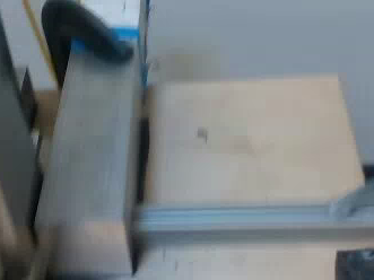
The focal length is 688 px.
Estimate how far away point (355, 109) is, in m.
1.407
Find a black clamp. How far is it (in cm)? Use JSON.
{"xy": [86, 29], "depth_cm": 75.6}
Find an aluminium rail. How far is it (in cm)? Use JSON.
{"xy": [261, 215], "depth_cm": 63.0}
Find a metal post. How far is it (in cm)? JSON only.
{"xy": [93, 165], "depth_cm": 63.0}
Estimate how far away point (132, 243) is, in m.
0.627
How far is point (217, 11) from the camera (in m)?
1.288
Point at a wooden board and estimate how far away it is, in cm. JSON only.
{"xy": [250, 144], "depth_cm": 74.0}
